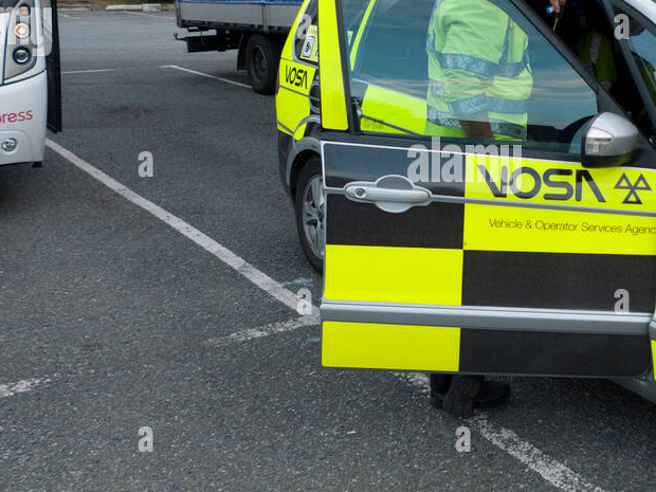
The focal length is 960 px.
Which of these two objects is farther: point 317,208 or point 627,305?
point 317,208

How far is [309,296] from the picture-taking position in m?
4.73

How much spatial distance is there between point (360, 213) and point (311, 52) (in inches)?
79.2

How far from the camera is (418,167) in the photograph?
2916 mm

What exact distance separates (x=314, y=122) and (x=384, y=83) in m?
1.47

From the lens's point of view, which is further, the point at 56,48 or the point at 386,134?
the point at 56,48

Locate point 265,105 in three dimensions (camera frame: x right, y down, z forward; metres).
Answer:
(-0.72, -1.66, 11.45)

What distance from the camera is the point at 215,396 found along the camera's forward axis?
3.73 m

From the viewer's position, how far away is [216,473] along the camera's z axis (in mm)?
3164

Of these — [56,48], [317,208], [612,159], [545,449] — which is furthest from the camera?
[56,48]

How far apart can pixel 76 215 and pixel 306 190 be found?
82.2 inches

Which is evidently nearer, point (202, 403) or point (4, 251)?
point (202, 403)

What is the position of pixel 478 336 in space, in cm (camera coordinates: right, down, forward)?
(46, 28, 292)

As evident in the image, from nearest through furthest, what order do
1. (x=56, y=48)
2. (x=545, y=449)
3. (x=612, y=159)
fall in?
(x=612, y=159)
(x=545, y=449)
(x=56, y=48)

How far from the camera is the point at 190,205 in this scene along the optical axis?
21.5 ft

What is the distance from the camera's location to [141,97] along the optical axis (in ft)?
39.4

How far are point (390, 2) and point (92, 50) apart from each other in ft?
56.0

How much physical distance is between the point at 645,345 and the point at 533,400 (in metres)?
0.83

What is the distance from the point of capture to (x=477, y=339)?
2924mm

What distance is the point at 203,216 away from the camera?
6.27 metres

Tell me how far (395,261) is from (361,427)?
30.6 inches

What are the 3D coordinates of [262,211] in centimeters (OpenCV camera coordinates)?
(-41, -23, 637)

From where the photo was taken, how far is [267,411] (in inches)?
141
